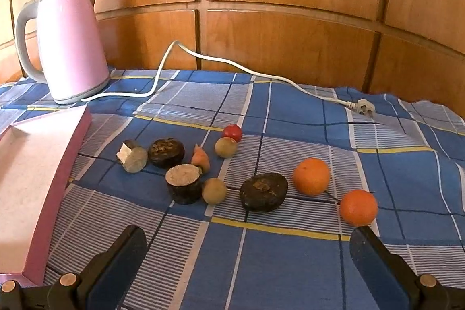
Q: If you nudge a selection box from the dark round fruit seen at <166, 152> to the dark avocado seen at <264, 193> on this image using arrow keys, do you press left or right?
A: Right.
Q: To guide a person at the camera from the dark round fruit seen at <166, 152> to the dark avocado seen at <264, 193>, do I say go right or left?
A: Right.
Q: Looking from the bottom of the picture upward, is the dark avocado seen at <264, 193> seen earlier than the small red fruit seen at <232, 133>?
A: Yes.
